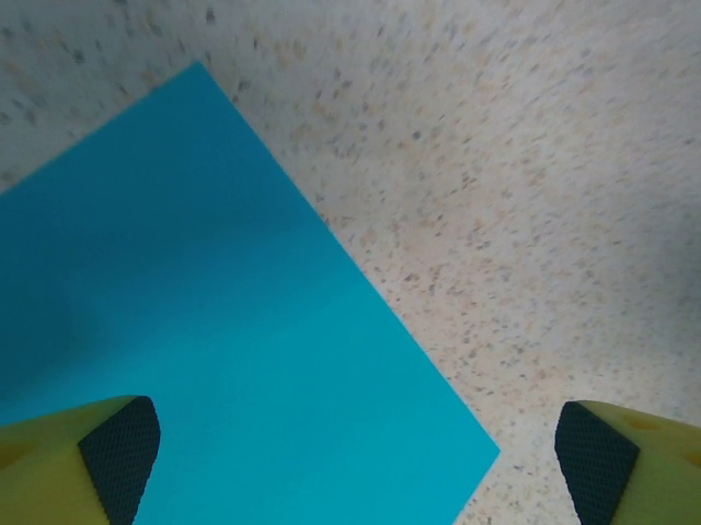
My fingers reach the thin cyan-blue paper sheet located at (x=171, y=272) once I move 5.1 cm to the left, 1.7 cm up and 3.5 cm forward.
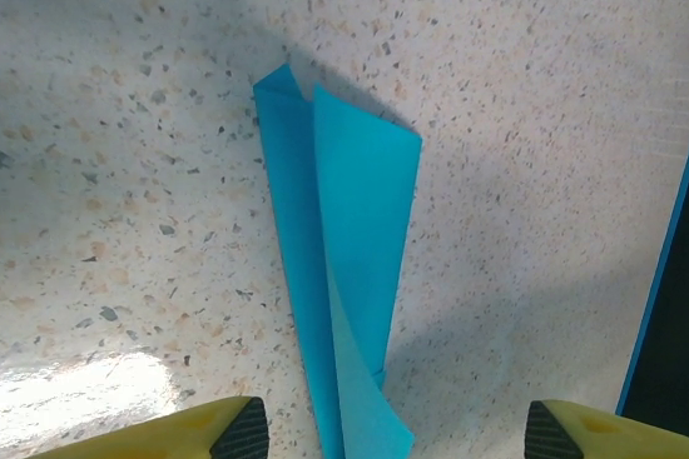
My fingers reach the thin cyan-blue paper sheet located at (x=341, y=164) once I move 2.0 cm to the left, 2.0 cm up and 9.5 cm forward.
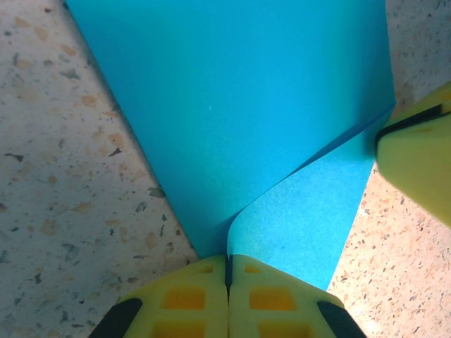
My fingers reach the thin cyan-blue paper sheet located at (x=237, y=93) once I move 0.2 cm to the right, 5.6 cm up and 1.6 cm forward.
